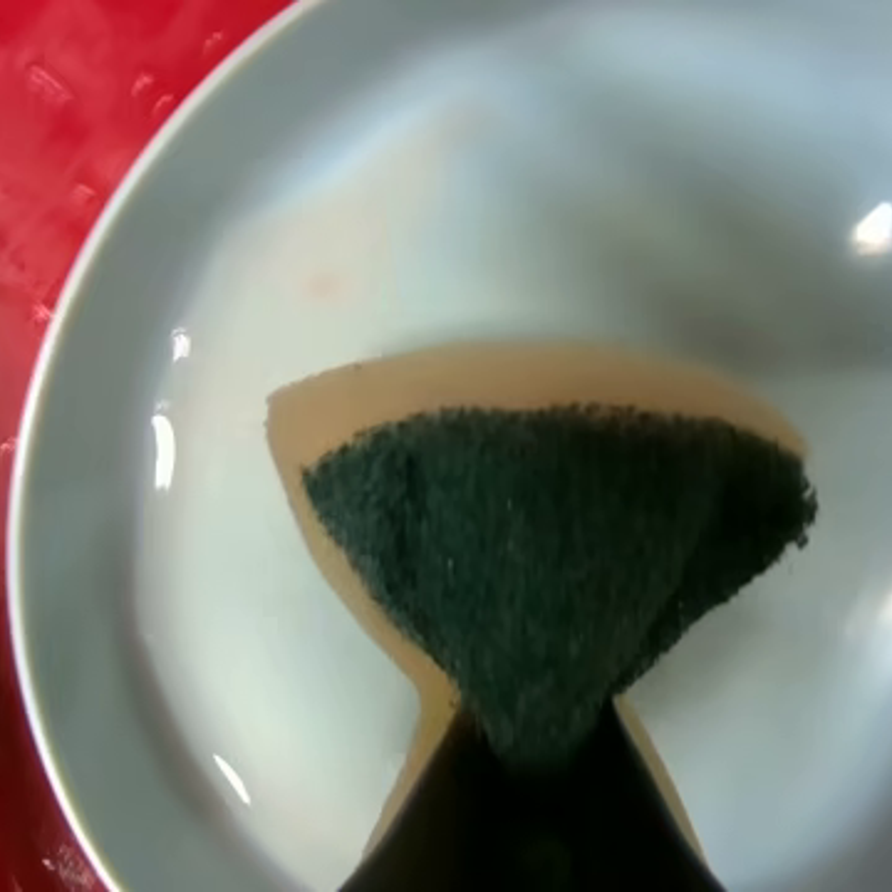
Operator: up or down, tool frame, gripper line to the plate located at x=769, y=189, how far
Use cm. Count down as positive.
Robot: -5
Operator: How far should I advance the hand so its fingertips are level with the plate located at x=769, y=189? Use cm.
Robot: 7
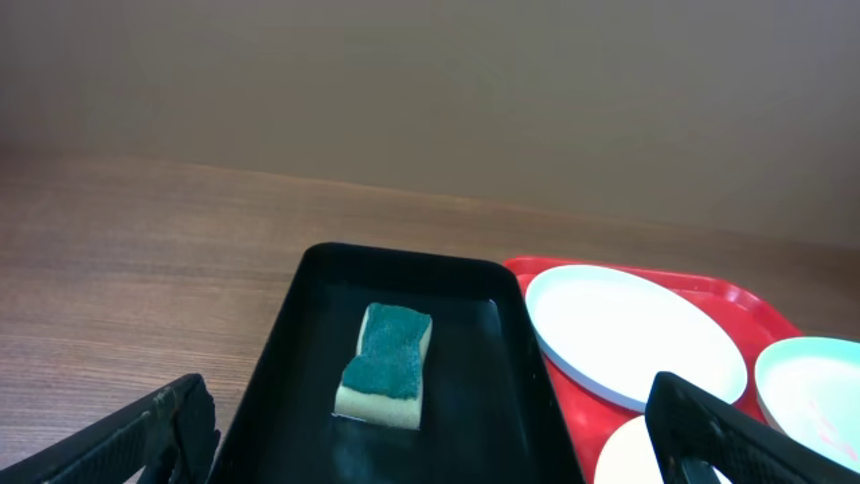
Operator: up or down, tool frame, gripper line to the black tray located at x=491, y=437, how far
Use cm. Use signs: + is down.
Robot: 17
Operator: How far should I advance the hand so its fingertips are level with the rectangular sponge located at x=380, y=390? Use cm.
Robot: 13
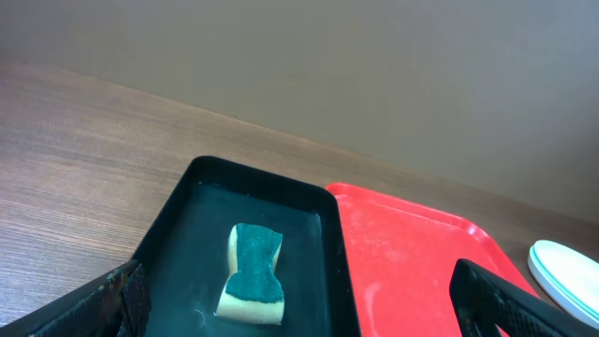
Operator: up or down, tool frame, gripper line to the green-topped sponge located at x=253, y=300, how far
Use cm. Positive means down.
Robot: 13
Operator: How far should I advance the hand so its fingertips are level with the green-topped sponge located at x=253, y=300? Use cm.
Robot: 10
